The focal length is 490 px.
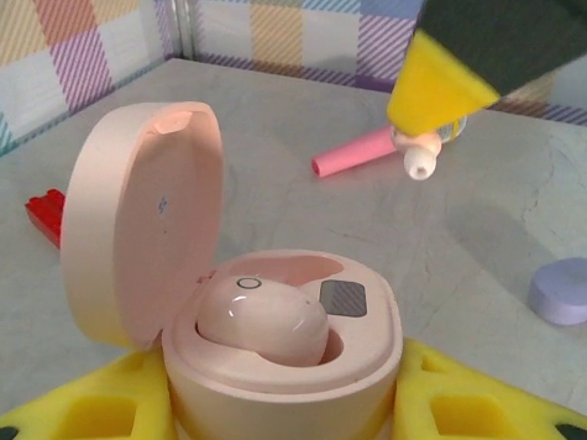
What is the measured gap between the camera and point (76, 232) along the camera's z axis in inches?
2.41

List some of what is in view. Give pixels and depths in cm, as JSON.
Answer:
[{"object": "open pink charging case", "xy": [282, 389], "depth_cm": 6.4}]

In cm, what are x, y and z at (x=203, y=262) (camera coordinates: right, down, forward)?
(-2.0, 0.9, 10.7)

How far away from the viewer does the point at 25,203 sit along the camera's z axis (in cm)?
45.3

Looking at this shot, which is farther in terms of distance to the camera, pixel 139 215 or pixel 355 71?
pixel 355 71

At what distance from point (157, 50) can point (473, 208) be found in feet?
1.831

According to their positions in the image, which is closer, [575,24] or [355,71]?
[575,24]

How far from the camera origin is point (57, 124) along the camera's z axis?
0.577 m

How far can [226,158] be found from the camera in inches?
20.08

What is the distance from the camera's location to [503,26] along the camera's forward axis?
0.485 ft

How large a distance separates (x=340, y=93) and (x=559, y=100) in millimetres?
285

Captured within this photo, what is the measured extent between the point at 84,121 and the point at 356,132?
0.330m

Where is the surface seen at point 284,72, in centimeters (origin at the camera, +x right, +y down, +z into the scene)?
(-1.4, -23.8, 77.1)

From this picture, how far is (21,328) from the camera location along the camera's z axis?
0.338 meters

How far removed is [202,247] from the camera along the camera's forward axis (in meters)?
0.107

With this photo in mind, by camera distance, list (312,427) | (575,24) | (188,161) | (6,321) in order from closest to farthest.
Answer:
(312,427) → (188,161) → (575,24) → (6,321)

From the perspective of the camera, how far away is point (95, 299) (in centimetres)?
6.4

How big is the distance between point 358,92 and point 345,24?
0.123 meters
